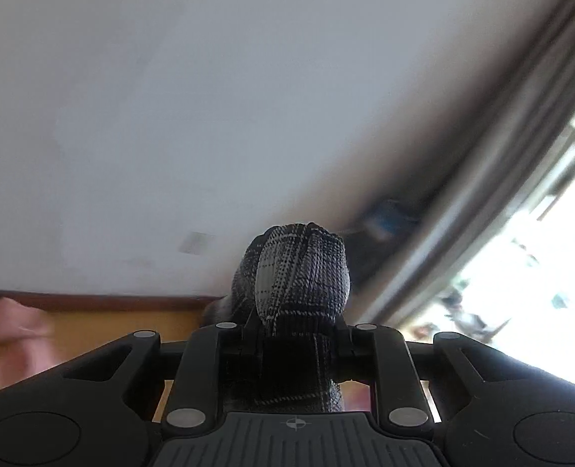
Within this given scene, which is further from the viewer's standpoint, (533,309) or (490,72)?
(533,309)

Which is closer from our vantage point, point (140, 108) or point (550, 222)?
point (140, 108)

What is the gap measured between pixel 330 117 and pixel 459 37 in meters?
0.555

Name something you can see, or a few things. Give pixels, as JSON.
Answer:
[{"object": "dark plaid garment", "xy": [296, 272]}]

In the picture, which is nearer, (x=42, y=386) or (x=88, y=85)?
(x=42, y=386)

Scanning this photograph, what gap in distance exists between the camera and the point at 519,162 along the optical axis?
4.296ft

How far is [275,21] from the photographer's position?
69.9cm

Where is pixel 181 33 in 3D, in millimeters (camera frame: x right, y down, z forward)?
(-202, -373, 616)

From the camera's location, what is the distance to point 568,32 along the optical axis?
3.707 ft

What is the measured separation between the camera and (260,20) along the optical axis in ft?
2.229

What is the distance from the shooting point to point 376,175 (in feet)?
4.544

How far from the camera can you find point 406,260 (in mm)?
1427

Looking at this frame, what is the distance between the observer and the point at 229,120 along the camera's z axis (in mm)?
842

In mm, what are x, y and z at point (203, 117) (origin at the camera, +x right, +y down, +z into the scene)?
(-189, -257, 797)

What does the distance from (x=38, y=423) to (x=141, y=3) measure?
2.212ft

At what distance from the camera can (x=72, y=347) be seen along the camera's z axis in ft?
2.872

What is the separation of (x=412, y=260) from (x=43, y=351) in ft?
4.300

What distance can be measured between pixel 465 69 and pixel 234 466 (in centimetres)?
145.9
